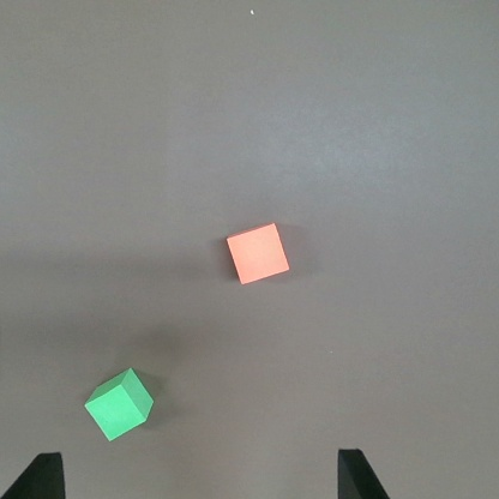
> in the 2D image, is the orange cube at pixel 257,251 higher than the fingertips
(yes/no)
Yes.
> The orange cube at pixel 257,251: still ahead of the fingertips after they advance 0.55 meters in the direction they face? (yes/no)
no
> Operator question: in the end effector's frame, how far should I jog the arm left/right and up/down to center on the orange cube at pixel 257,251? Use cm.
In gripper coordinates, pointing the fingers straight at the orange cube at pixel 257,251 calls for a shift of 4.6 centimeters right and 5.9 centimeters up.
